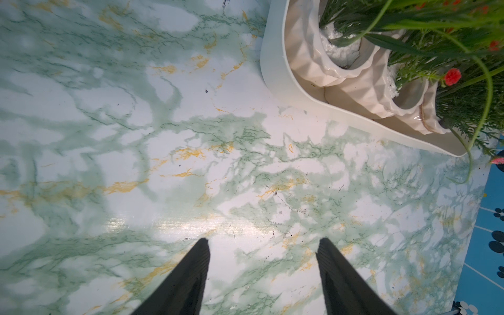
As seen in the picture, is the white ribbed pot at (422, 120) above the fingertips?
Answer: Yes.
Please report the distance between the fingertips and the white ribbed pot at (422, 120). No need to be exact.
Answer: 0.27 meters.
